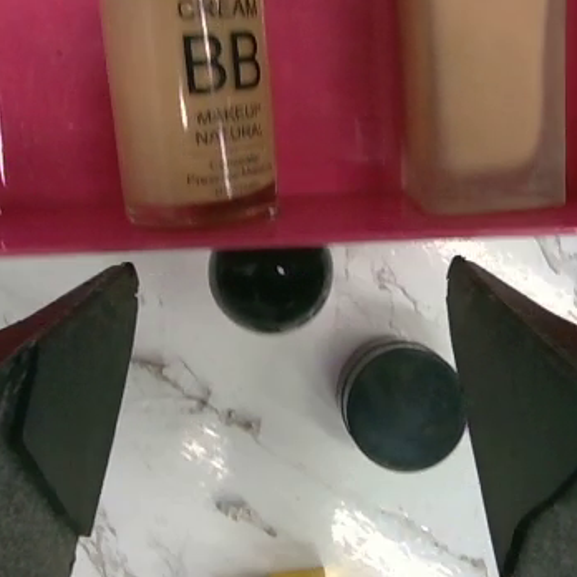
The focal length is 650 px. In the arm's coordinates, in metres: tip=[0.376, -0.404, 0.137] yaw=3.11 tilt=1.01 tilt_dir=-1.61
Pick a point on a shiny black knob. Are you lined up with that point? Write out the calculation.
Shiny black knob: at (272, 290)
Spot straight below the gripper: (290, 279)
Gap right in the image ≈ -0.004 m
Gap up in the image ≈ -0.003 m
Image right, in the arm's axes = (cos(yaw), sin(yaw)) = (cos(3.11), sin(3.11)) = (-1.000, 0.032)
Image up, in the arm's axes = (-sin(yaw), cos(yaw)) = (-0.032, -1.000)
Move = gap right × image right + gap up × image up = -0.004 × (-1.000, 0.032) + (-0.003) × (-0.032, -1.000) = (0.004, 0.003) m
Goal = tip + move = (0.376, -0.404) + (0.004, 0.003) = (0.380, -0.401) m
Distance to move = √(0.004² + 0.003²) = 0.005 m
Lined up (within 0.02 m)? 0.005 < 0.02, so yes
